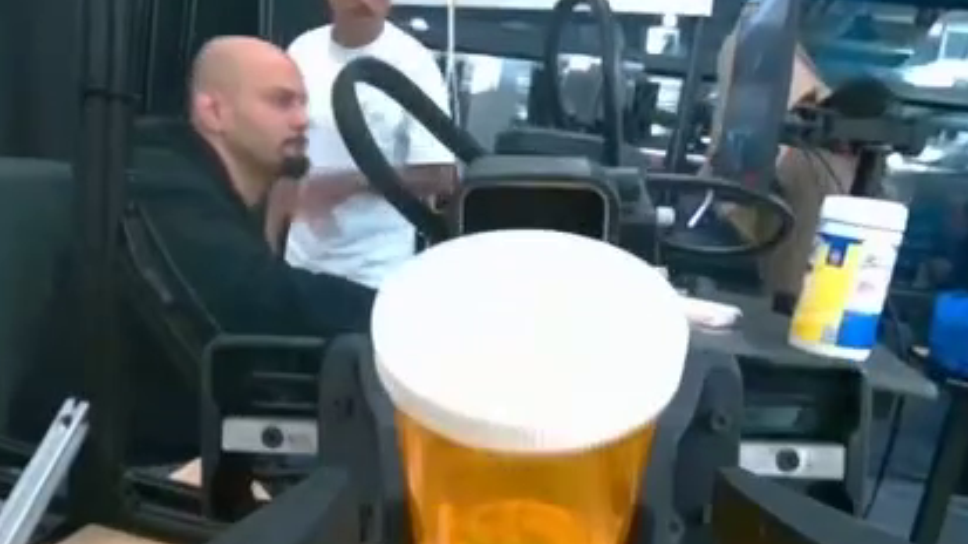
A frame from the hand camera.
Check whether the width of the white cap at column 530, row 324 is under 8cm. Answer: yes
